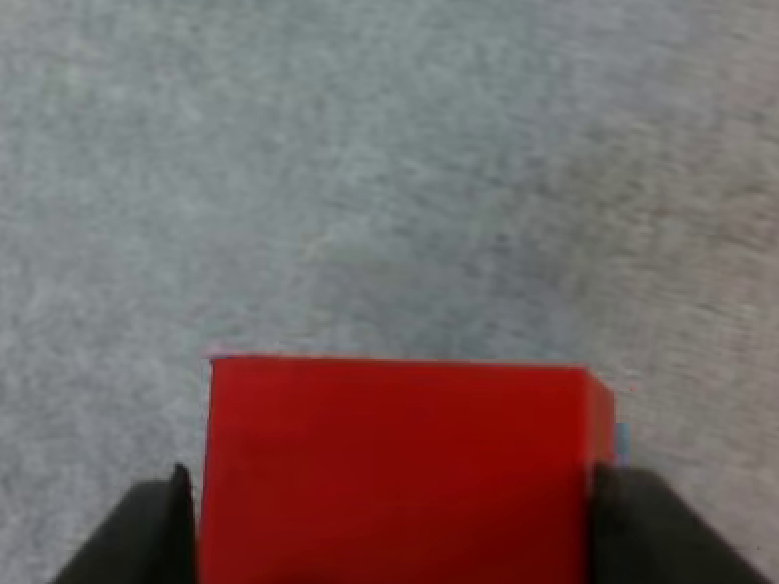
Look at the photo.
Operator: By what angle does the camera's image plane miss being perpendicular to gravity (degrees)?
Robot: 13
